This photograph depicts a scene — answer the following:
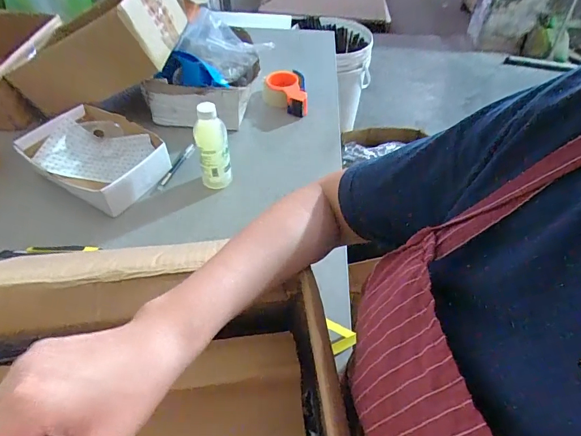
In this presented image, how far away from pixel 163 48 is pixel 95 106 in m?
0.184

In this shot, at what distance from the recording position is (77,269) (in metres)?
0.371

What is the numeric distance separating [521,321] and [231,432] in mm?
274

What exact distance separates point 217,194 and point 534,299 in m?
0.595

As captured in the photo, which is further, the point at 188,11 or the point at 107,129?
the point at 188,11

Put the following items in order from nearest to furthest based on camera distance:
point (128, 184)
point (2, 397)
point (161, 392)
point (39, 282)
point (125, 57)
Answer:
point (2, 397), point (161, 392), point (39, 282), point (128, 184), point (125, 57)

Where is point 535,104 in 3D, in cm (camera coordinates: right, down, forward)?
(15.7, -7.2, 23.9)

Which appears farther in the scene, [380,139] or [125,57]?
[380,139]

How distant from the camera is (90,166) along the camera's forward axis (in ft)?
2.508

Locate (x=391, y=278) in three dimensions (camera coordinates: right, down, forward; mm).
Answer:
(73, 44, 272)

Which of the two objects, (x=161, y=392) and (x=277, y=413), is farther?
(x=277, y=413)

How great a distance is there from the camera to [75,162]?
0.759m

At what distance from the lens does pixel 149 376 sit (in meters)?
0.226

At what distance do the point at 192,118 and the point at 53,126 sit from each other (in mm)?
272

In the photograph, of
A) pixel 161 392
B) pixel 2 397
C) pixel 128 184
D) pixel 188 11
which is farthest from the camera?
pixel 188 11

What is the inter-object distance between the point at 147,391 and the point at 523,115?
0.292 metres

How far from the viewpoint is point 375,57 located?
7.382 feet

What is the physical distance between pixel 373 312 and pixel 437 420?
0.292 feet

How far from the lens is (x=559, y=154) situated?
0.707 ft

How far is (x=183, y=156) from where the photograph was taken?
781mm

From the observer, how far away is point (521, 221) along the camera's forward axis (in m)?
0.219

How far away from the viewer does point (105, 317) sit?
368mm

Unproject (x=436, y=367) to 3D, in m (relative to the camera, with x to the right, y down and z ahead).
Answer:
(0.080, 0.082, 0.206)
